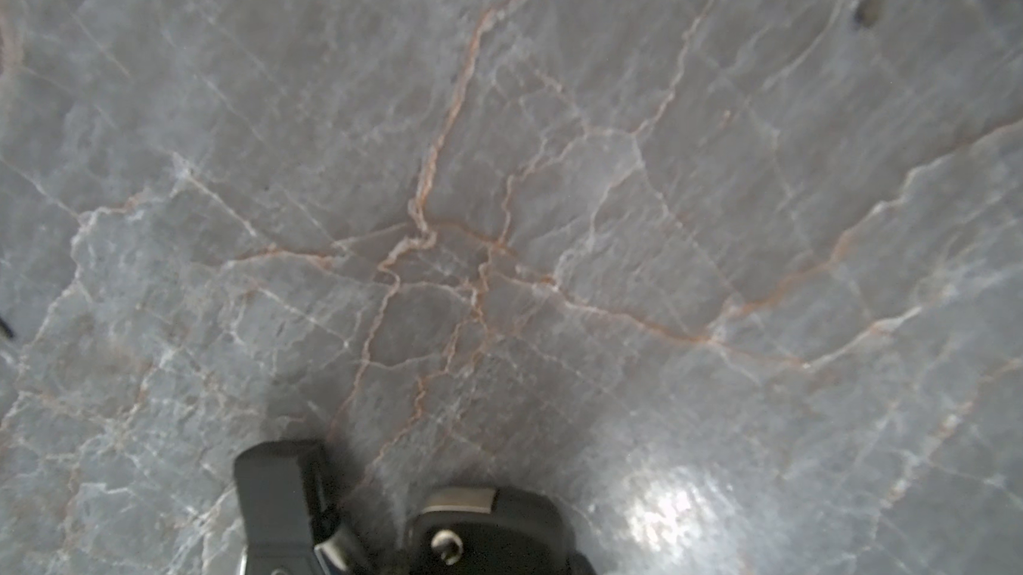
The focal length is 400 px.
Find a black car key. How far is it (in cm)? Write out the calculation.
Position in the image: (304, 571)
Opposite edges: (239, 571), (370, 568)
Size in the image = √((370 − 239)² + (571 − 568)²) = 131 px
Real size ≈ 2.7 cm
Distance = focal length × real size ÷ size in the image = 400 × 2.7 ÷ 131 = 8.2 cm
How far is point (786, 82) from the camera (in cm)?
7.5
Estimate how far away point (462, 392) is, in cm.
8.9
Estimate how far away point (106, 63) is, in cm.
8.1
